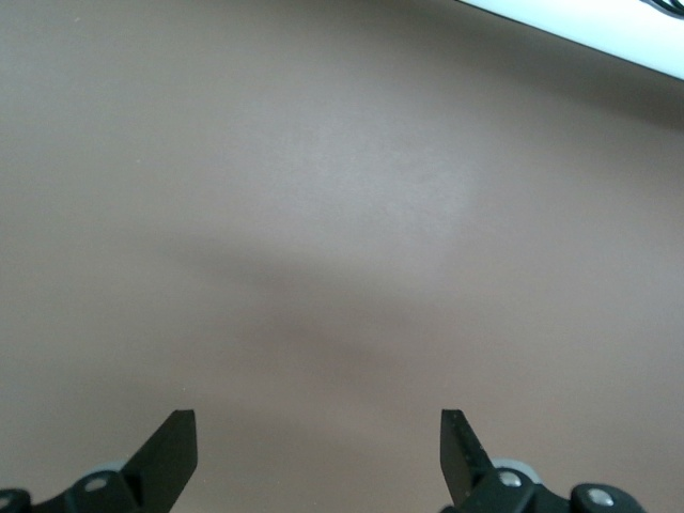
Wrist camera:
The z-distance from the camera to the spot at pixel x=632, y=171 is 49 centimeters.
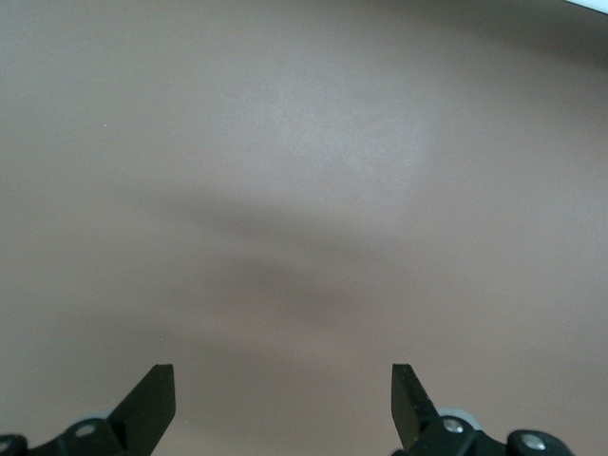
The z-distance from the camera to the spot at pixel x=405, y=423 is 13 centimeters.
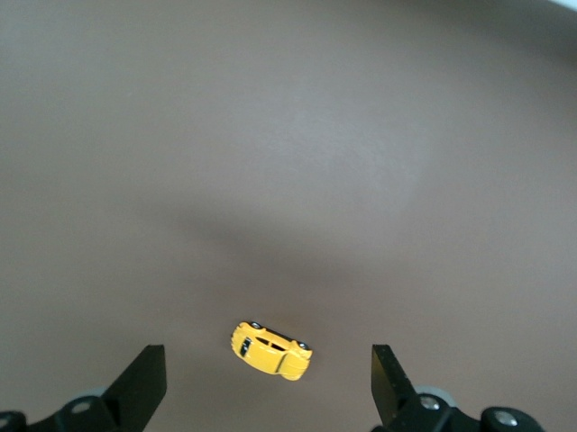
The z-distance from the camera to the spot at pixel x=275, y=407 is 48 centimeters.
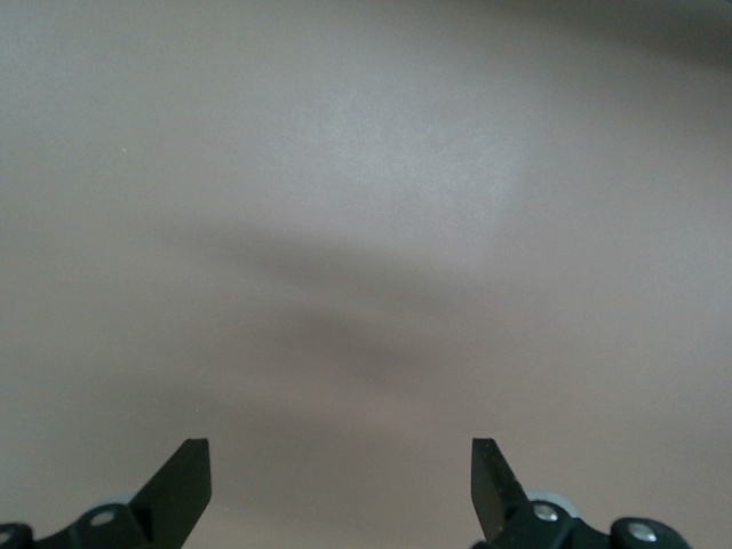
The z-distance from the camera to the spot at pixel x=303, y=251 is 46 centimeters.
